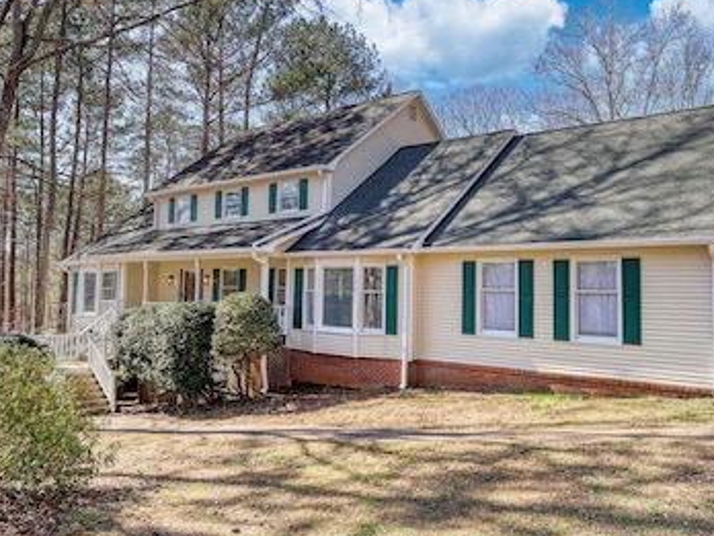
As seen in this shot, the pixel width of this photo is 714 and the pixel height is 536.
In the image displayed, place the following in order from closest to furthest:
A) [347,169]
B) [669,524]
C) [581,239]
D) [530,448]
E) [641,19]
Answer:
1. [669,524]
2. [530,448]
3. [581,239]
4. [347,169]
5. [641,19]

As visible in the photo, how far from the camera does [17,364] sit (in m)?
6.92

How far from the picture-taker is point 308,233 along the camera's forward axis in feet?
52.5

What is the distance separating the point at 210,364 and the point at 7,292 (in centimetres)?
2009

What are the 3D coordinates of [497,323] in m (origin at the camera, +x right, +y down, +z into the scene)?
(2.87, 1.11, 12.41)

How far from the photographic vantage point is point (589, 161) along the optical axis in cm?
1362

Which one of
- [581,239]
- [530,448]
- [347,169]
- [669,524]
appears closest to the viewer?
[669,524]

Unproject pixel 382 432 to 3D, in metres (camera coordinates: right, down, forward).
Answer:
(0.39, 2.36, 8.99)

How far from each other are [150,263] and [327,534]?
17493mm

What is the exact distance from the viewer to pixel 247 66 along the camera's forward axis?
26080 millimetres

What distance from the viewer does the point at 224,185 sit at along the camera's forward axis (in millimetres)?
19754

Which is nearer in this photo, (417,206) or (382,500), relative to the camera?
(382,500)

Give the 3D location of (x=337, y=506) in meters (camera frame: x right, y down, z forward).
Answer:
(-0.17, 2.21, 5.83)

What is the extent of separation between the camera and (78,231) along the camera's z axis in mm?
30177

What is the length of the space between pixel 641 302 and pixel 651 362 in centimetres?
102

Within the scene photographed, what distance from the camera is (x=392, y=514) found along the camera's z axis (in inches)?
216

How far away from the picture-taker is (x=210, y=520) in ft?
18.8

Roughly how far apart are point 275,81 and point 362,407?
17600 millimetres

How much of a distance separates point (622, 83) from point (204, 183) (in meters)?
19.1

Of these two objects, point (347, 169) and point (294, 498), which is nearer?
point (294, 498)

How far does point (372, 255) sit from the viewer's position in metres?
13.9

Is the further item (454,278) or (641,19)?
(641,19)

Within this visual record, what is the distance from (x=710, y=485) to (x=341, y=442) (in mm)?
4424
